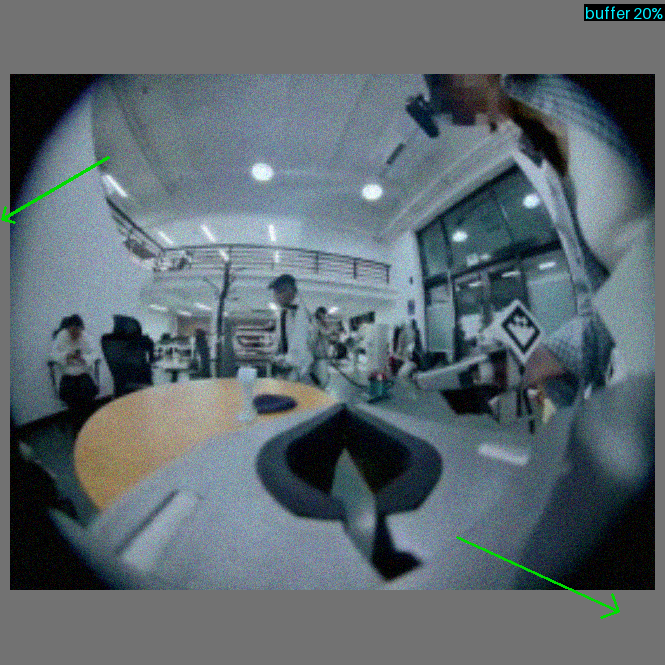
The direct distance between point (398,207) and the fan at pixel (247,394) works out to 18.0 feet.
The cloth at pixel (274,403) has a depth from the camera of 1.5 feet.
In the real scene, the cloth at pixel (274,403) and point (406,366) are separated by 12.5 feet, point to point.
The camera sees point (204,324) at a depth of 15.8 feet.
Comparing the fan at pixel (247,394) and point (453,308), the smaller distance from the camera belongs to the fan at pixel (247,394).
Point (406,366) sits 11.9 feet from the camera.
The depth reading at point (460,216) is 8.4 feet.
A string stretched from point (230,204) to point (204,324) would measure 14.3 feet.
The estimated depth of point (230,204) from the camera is 9.8 feet.
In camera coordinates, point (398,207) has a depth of 11.9 feet.
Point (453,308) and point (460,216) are 7.7 feet apart.
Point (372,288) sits 14.1 feet from the camera.
